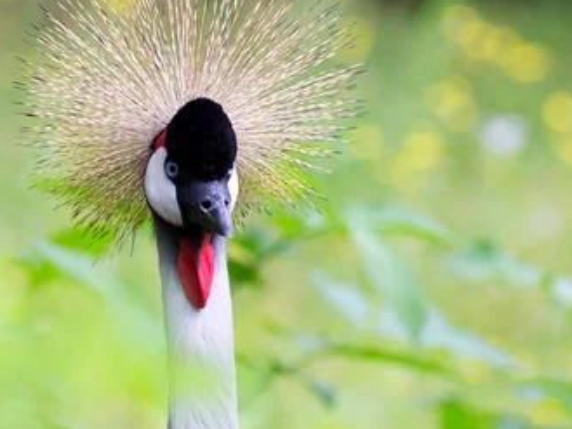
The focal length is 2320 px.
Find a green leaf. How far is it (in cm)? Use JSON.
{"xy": [392, 280], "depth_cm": 146.9}
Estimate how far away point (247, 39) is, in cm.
132.0
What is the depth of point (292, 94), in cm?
132.2
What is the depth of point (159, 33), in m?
1.299
